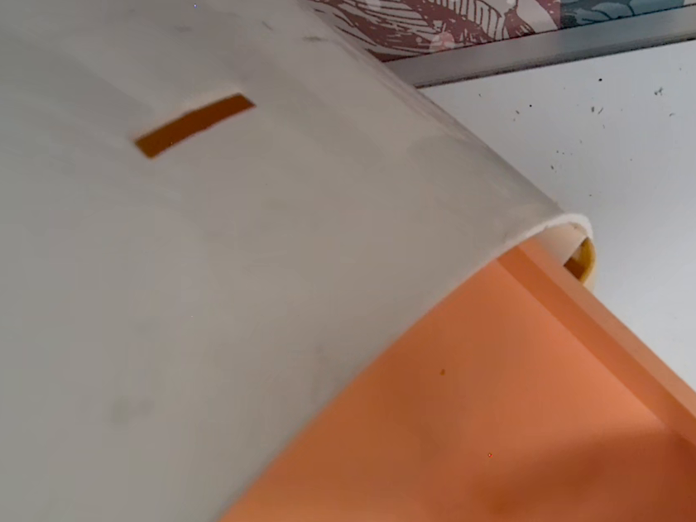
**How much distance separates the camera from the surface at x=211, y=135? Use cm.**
Roughly 11.1 centimetres

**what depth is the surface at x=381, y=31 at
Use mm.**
Roughly 409 millimetres

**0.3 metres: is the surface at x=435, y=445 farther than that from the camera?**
No

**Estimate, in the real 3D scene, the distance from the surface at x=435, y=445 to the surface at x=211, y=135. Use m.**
Roughly 0.087 metres

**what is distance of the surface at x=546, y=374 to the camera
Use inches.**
Roughly 5.5 inches

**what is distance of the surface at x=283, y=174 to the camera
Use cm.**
Roughly 10.6 centimetres

